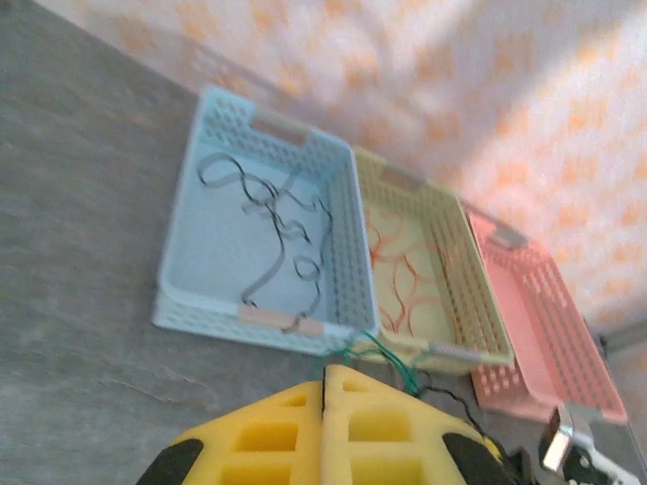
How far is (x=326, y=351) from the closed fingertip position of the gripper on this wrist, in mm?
342

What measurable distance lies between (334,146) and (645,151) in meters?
0.44

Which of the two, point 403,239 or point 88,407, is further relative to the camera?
point 403,239

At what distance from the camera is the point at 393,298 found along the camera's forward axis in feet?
1.80

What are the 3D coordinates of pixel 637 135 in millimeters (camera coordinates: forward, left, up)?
(543, -439, 148)

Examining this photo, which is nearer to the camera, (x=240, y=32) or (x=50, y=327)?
(x=50, y=327)

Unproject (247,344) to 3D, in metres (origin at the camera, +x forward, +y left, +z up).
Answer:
(0.402, 0.072, -0.102)

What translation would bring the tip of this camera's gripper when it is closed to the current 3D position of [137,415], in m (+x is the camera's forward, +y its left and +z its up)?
(0.225, 0.147, -0.105)

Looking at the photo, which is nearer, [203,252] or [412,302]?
[203,252]

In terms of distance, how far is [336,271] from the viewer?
48.5cm

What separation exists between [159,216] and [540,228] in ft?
2.00

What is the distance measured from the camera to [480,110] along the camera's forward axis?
547 millimetres

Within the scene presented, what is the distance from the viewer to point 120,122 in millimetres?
479

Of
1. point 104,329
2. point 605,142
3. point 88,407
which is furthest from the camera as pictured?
point 605,142

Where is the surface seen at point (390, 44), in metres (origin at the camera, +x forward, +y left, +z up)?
(0.502, -0.092, 0.253)

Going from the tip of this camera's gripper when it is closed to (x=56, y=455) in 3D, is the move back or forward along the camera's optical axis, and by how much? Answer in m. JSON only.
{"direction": "forward", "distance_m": 0.186}

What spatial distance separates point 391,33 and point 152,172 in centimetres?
33.8

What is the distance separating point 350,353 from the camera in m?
0.45

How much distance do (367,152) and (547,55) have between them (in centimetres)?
25.0

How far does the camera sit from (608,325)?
33.27 inches

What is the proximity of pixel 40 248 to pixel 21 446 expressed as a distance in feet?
0.54

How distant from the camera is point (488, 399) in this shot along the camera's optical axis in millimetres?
509

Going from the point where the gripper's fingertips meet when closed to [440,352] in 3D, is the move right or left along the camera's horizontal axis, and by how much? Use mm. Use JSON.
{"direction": "right", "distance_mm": 128}

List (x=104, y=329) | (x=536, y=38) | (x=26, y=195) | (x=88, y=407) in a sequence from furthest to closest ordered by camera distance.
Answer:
(x=536, y=38) → (x=26, y=195) → (x=104, y=329) → (x=88, y=407)

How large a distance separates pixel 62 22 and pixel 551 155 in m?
0.71

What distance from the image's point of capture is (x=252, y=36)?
0.52 m

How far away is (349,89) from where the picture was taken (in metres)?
0.55
